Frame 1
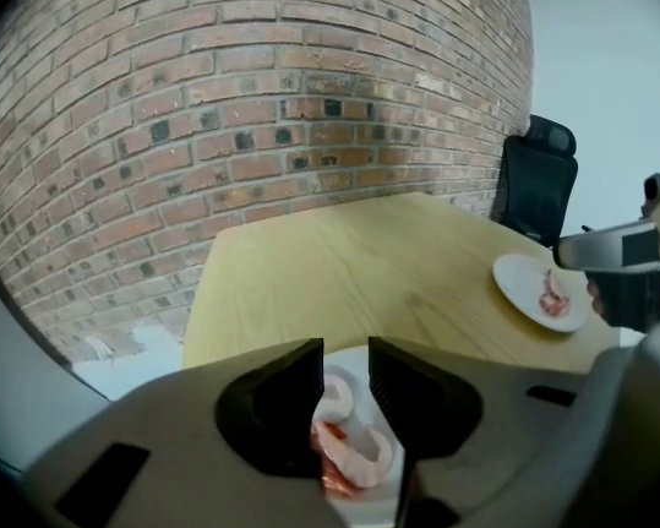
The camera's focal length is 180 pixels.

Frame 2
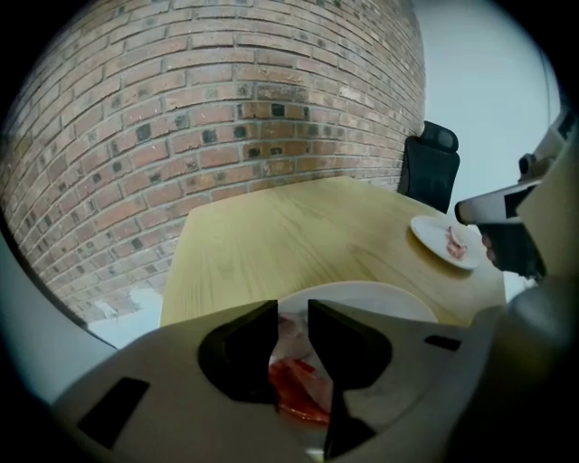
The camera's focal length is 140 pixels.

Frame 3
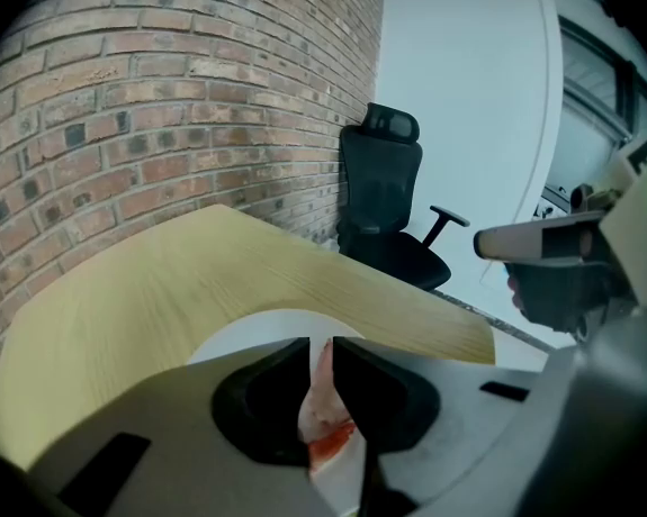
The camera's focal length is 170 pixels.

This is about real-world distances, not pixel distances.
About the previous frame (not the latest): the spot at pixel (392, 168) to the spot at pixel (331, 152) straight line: 0.583 meters
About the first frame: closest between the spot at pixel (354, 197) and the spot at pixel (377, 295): the spot at pixel (377, 295)
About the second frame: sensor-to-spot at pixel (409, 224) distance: 0.225 meters
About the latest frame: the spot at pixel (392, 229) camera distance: 1.005 meters
